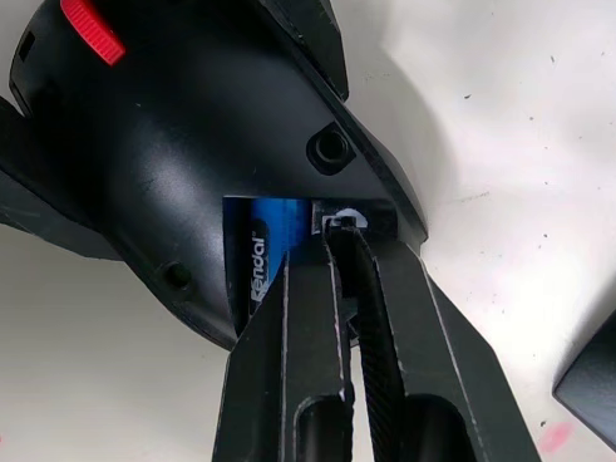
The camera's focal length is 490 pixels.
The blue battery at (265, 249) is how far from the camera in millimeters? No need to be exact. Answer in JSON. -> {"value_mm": 107}
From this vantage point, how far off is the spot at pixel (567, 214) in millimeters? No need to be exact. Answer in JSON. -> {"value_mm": 119}
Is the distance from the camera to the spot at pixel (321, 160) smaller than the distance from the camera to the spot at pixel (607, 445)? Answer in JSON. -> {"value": true}
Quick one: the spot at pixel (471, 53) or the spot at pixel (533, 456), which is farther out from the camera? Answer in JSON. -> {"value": "spot at pixel (471, 53)"}
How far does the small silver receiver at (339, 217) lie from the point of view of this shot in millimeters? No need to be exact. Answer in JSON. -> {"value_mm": 104}
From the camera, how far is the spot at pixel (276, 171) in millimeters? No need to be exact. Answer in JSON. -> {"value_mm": 97}
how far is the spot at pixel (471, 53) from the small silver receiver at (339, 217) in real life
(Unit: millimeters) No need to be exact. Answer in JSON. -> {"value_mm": 51}
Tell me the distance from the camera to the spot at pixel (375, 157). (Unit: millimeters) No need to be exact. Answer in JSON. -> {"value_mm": 99}
